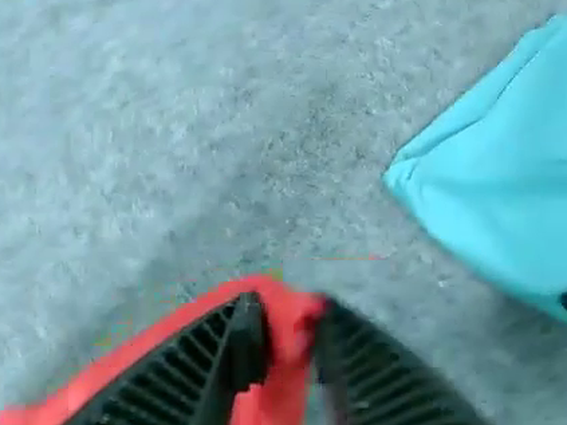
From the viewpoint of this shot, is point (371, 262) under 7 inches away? Nope
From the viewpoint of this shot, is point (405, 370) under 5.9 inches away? Yep
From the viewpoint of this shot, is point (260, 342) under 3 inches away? Nope
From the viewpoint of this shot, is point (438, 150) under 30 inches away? Yep
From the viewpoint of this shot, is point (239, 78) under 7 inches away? Nope
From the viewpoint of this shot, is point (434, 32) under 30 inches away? Yep
